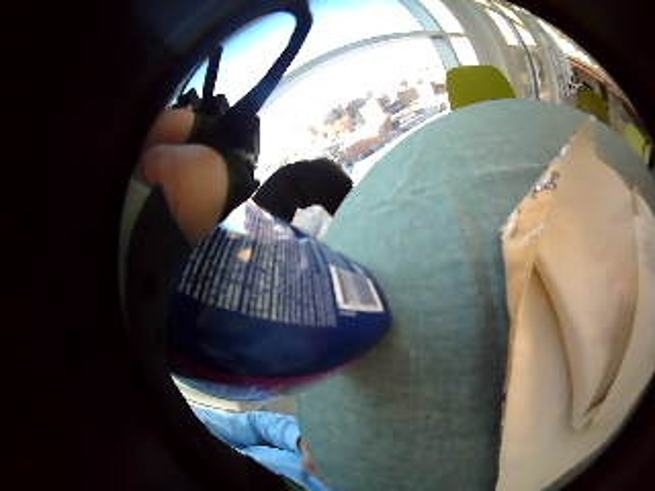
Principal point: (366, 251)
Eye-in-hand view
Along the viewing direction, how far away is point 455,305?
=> 9.9 centimetres, roughly.
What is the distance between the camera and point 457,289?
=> About 10.2 centimetres from the camera.
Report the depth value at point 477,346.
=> About 7.6 centimetres from the camera.
